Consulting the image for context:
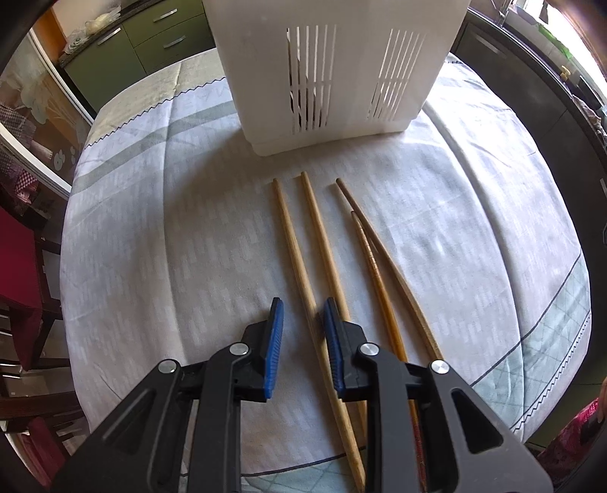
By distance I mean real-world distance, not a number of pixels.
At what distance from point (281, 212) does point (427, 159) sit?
0.12 meters

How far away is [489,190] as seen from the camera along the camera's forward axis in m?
0.15

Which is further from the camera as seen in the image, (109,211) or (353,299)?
(109,211)

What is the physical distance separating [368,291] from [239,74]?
13.6 centimetres

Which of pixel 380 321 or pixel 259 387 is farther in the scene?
pixel 380 321

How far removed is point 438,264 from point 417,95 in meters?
0.12

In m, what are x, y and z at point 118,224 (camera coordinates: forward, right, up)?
(0.147, -0.150, 0.020)

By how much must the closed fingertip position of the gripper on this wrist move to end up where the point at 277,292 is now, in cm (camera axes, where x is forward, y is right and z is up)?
(0.2, -1.4, 1.0)

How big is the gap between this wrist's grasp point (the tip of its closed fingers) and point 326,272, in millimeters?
26

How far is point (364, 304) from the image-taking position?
12.9 centimetres

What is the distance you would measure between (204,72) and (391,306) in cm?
30.6

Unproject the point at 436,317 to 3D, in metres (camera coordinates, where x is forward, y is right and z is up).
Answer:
(0.125, 0.085, -0.043)

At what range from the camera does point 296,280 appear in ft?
0.44

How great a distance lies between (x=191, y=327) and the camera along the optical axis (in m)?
0.13

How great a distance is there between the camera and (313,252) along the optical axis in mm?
138

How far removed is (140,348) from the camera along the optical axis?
121 mm

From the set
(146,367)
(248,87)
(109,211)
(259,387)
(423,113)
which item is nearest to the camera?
(259,387)

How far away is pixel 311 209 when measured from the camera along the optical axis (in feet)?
0.47

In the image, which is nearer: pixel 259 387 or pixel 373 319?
pixel 259 387

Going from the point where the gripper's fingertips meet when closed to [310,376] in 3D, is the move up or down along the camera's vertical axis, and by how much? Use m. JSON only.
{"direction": "down", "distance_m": 0.037}

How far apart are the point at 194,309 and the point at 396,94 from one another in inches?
7.46

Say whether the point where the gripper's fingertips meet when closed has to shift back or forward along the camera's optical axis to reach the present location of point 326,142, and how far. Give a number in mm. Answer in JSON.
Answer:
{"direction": "forward", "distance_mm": 30}

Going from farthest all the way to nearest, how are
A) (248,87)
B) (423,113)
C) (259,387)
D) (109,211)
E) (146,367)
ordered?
1. (423,113)
2. (109,211)
3. (146,367)
4. (248,87)
5. (259,387)

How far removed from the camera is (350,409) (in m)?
0.11

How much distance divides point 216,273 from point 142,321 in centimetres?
6.6

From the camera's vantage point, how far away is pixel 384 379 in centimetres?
6.2

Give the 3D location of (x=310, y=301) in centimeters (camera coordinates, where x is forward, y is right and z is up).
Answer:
(12.8, 0.5, -2.9)
